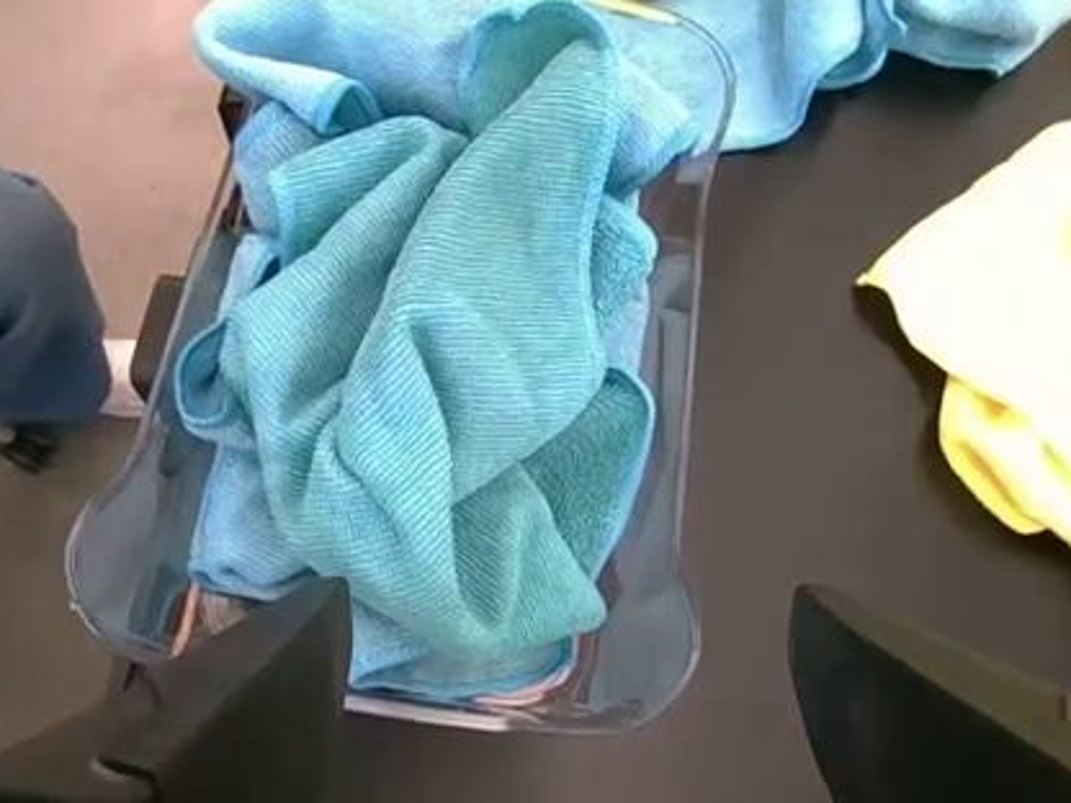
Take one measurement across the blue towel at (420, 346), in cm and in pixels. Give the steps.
Physical size ≈ 12.7 cm
Edge pixels: (200, 334), (635, 358)
Size in pixels = √((635 − 200)² + (358 − 334)²) = 436 px
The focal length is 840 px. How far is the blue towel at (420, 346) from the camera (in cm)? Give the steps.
Depth = focal length × physical size ÷ size in pixels = 840 × 12.7 ÷ 436 = 24.5 cm
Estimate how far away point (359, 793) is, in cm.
31.0
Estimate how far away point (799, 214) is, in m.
0.419
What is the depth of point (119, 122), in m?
1.315
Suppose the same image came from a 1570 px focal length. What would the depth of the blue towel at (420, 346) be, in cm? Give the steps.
Depth = focal length × physical size ÷ size in pixels = 1570 × 12.7 ÷ 436 = 45.7 cm
